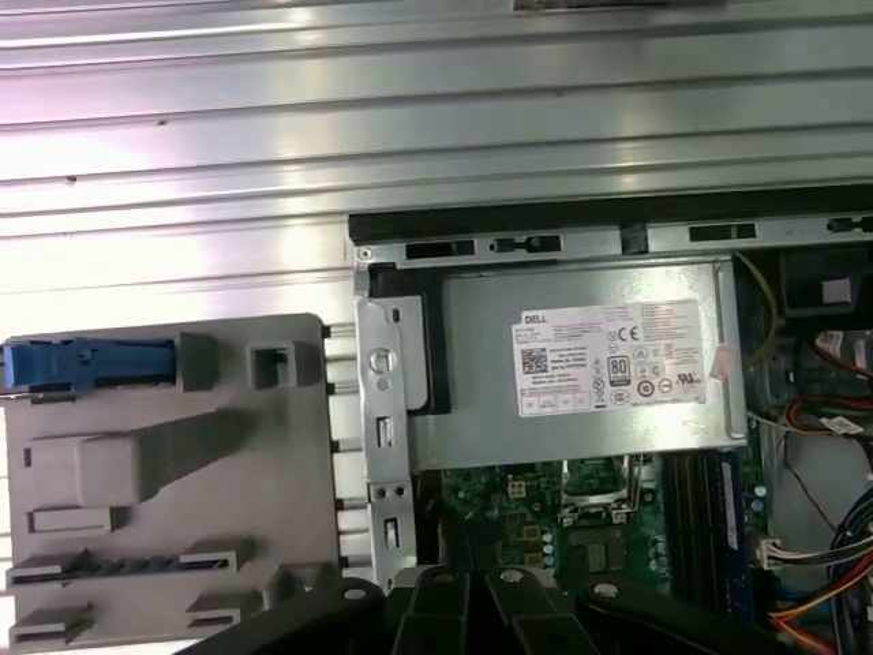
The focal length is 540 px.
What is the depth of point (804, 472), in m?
0.37
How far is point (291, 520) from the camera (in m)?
0.36
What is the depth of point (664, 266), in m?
0.22
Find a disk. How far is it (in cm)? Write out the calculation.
Location: (90, 365)
Opposite edges: (88, 337), (88, 390)
Apparent span = 390 - 337 = 53 px
Real span: about 2.5 cm
Depth = focal length * real span / apparent span = 540 * 2.5 / 53 = 25.5 cm
